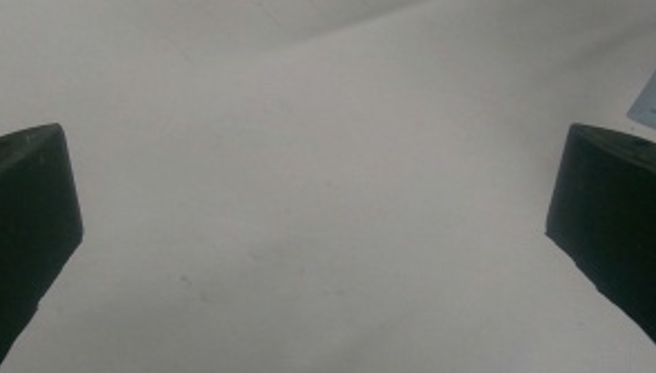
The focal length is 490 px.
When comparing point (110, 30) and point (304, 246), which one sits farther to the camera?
point (110, 30)

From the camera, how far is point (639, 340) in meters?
0.20

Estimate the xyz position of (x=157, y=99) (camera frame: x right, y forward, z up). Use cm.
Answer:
(-8.1, 22.2, 4.1)

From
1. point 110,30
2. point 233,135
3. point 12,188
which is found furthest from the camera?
point 110,30

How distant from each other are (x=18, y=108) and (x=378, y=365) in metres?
0.18

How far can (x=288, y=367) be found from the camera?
163 millimetres

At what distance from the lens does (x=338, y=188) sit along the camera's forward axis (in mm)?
212

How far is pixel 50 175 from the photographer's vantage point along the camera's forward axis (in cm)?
7.3

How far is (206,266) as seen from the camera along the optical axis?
0.584 feet

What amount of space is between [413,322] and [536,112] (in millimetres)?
148

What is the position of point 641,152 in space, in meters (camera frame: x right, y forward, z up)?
(0.048, 0.078, 0.005)

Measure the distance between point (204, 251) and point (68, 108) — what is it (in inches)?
3.76

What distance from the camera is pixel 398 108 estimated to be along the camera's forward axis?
249mm

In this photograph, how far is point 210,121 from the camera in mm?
220

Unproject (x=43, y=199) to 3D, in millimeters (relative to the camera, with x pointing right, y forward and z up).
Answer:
(-44, 72, -2)

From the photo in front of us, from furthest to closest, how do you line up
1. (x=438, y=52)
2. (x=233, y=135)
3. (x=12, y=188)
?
(x=438, y=52)
(x=233, y=135)
(x=12, y=188)

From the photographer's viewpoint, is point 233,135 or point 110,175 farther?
point 233,135

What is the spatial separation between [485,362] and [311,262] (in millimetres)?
72

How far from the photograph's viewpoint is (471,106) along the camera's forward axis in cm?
26.2

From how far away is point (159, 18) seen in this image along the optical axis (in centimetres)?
25.5

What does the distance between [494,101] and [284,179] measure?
0.13 metres

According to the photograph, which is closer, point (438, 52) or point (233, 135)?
point (233, 135)

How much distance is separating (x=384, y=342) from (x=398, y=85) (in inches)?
5.45
